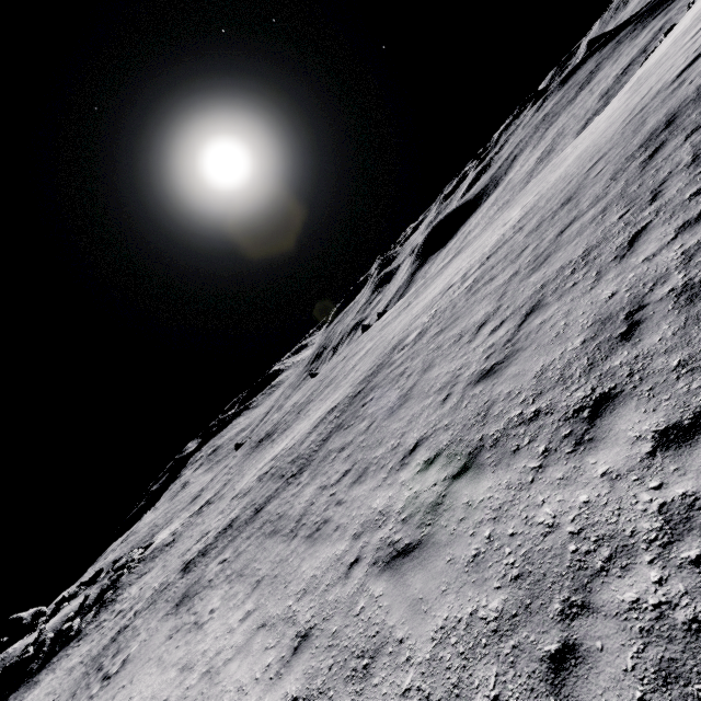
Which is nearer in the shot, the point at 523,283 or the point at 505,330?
the point at 505,330

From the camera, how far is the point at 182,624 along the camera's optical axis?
11.3 meters

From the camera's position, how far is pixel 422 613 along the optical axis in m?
4.23

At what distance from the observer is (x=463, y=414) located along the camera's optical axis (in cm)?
709

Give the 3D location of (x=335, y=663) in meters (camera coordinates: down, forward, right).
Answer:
(4.27, 4.79, -0.20)

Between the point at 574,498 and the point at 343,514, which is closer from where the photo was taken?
the point at 574,498

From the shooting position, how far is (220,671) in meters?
6.96

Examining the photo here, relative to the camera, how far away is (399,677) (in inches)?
151

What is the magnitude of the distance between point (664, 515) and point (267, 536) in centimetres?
1150

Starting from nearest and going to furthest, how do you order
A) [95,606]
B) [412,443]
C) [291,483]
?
[412,443] < [291,483] < [95,606]

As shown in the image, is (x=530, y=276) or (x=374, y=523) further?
(x=530, y=276)

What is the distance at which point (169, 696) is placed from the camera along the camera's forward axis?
25.3 feet

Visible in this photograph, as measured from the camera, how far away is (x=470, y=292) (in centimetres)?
1403

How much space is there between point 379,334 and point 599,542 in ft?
85.9

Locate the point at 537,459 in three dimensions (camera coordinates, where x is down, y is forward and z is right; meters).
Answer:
(1.43, 4.61, 2.46)

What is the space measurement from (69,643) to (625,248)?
1697 inches

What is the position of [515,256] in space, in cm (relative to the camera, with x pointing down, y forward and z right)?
(-331, 1240, 583)

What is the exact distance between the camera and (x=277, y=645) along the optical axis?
20.6ft

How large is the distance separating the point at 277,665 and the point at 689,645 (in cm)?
589

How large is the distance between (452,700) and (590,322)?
212 inches

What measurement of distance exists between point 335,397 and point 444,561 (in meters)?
18.7

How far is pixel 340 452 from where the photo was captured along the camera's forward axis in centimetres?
1252

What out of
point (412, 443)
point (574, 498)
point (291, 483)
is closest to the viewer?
point (574, 498)
